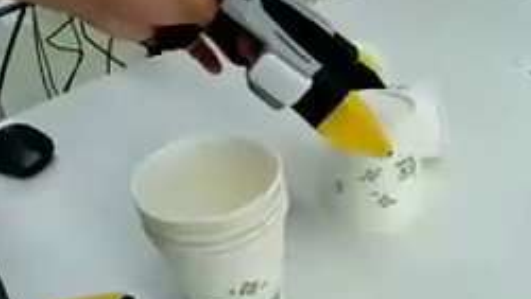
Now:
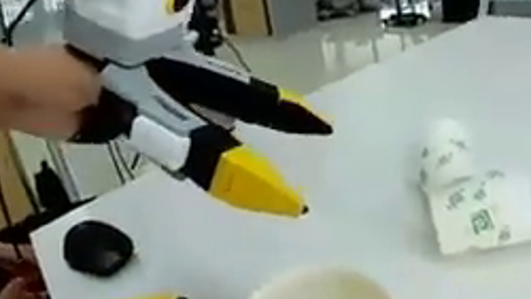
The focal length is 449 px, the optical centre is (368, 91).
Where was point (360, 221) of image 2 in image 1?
[272, 133]
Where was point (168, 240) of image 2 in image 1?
[87, 145]
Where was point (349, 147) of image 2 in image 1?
hidden
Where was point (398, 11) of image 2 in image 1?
out of view
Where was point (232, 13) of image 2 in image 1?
out of view
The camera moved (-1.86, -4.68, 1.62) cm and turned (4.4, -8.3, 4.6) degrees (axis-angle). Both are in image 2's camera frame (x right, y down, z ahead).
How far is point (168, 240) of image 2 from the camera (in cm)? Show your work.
Same point in image 1: (87, 145)
Lens distortion: too large to triangulate
Estimated depth ~ 42.7 cm
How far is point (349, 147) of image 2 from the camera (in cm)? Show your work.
Same point in image 1: hidden, so can't triangulate
Estimated depth ~ 58.9 cm
